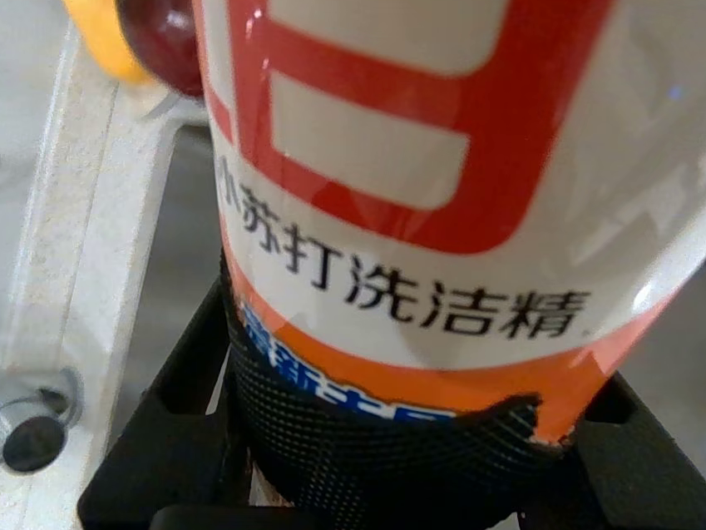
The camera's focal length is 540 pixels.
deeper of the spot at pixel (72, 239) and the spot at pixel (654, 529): spot at pixel (72, 239)
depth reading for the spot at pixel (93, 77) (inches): 18.9
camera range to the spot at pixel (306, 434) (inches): 3.0
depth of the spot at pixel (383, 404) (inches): 2.7
